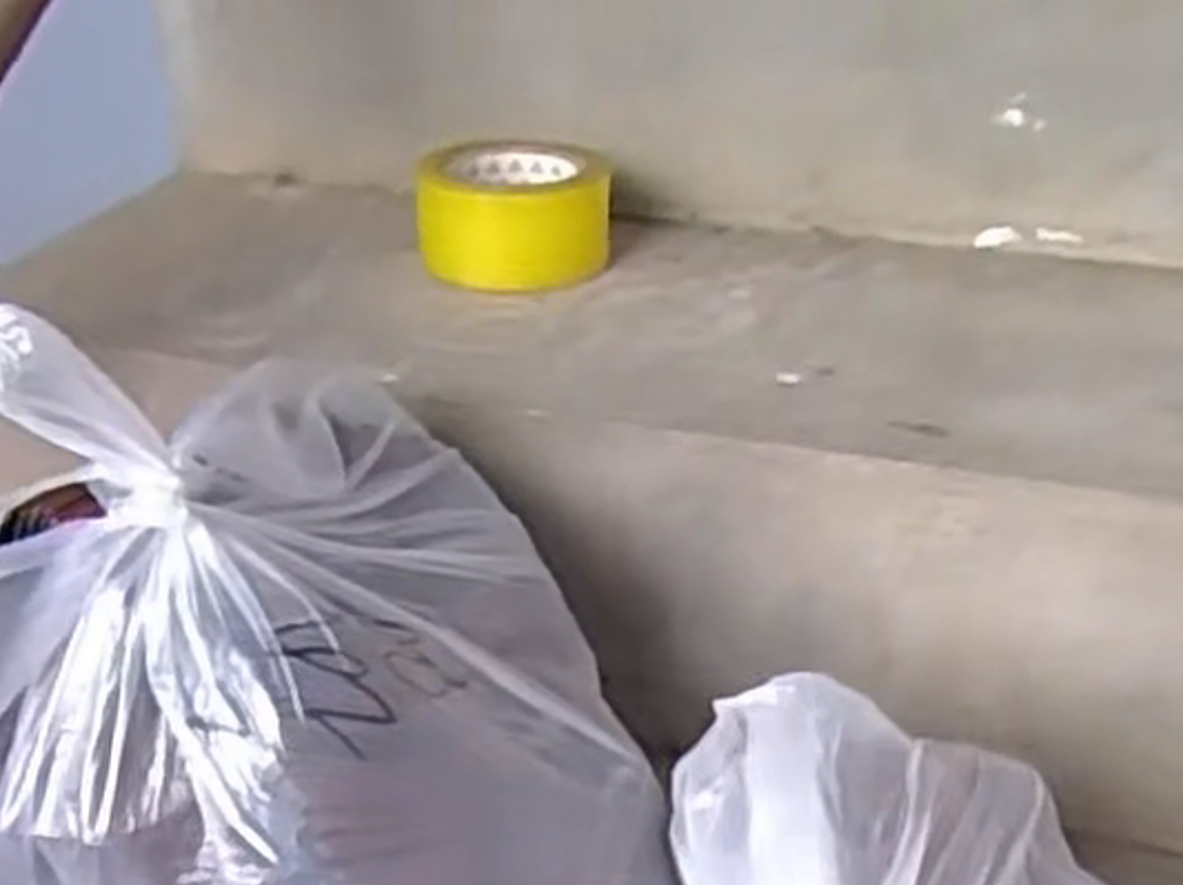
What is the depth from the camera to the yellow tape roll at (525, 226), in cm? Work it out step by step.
Edges: (415, 214), (610, 214)
Actual size across the view ≈ 11.2 cm
Size in the image = 610 − 415 = 195 px
Focal length ≈ 1510 px
Distance = focal length × actual size / size in the image = 1510 × 11.2 / 195 = 86.7 cm
